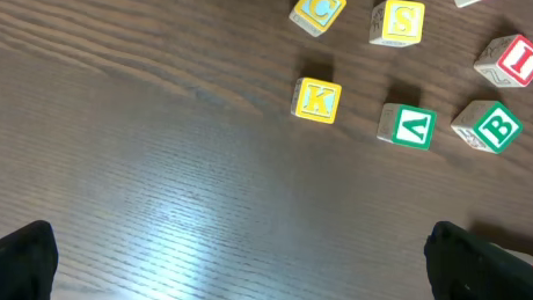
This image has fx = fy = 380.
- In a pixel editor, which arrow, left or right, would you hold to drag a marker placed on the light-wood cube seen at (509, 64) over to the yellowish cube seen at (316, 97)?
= left
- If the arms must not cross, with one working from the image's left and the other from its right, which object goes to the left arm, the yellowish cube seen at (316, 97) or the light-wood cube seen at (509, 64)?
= the yellowish cube
